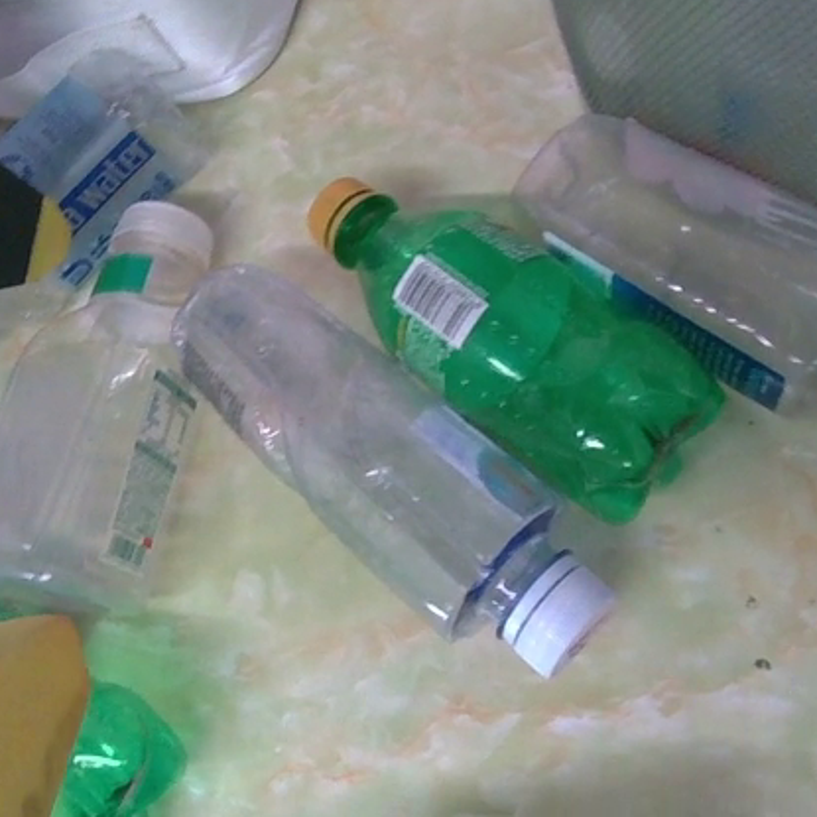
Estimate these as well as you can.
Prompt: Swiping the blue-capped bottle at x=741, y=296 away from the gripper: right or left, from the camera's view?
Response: Right

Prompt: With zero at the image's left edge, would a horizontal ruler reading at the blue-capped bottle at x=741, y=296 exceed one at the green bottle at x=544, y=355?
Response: Yes

